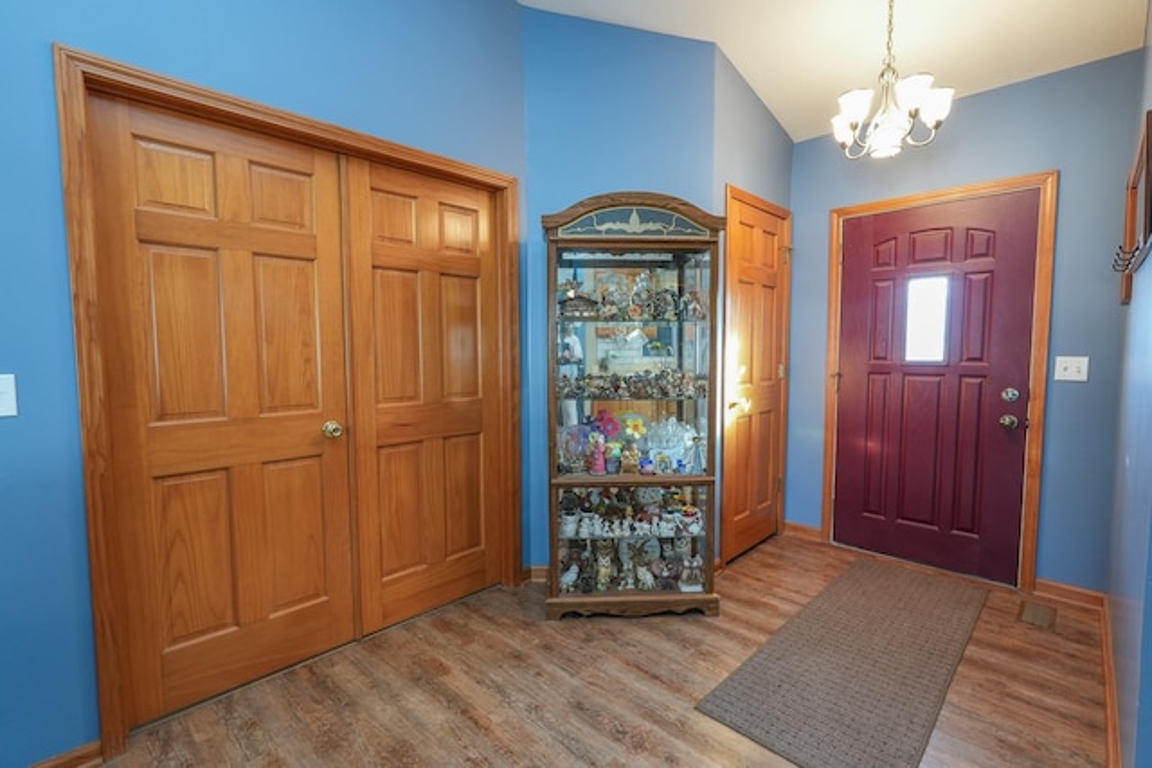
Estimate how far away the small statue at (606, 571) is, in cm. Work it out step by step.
Opposite edges: (605, 551), (605, 591)
Physical span ≈ 19.7 cm
Span in the image = 591 - 551 = 40 px
Focal length ≈ 520 px
Distance from the camera = focal length × physical span / span in the image = 520 × 19.7 / 40 = 256.1 cm
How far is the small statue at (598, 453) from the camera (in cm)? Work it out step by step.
Opposite edges: (597, 432), (597, 475)
Physical span ≈ 20.5 cm
Span in the image = 475 - 432 = 43 px
Distance from the camera = focal length × physical span / span in the image = 520 × 20.5 / 43 = 247.9 cm
